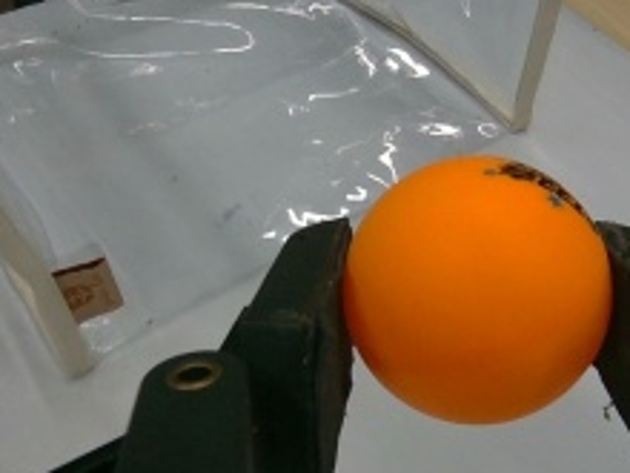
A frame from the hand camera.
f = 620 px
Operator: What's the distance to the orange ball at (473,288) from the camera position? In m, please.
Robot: 0.065 m or so.
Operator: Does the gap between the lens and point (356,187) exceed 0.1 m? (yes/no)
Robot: Yes
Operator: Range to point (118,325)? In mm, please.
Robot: About 274 mm from the camera.
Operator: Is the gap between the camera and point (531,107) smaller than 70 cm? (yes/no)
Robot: Yes
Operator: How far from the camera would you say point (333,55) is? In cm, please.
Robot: 36.8 cm from the camera.
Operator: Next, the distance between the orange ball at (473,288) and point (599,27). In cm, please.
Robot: About 42.1 cm apart.
